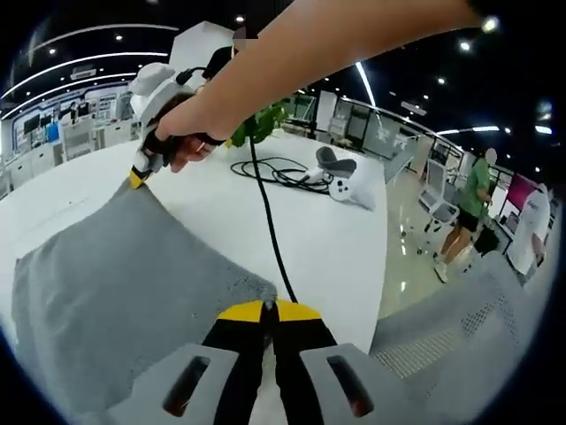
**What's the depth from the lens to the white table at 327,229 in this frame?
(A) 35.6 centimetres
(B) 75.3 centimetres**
(A)

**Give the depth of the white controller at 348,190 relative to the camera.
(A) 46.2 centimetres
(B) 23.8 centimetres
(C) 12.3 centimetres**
(A)

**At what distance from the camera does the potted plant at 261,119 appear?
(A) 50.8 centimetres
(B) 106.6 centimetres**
(A)

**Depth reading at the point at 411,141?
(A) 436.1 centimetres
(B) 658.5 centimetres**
(A)

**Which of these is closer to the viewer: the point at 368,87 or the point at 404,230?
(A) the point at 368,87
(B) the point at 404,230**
(B)

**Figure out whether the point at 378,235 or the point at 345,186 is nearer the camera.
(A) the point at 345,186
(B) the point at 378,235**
(B)

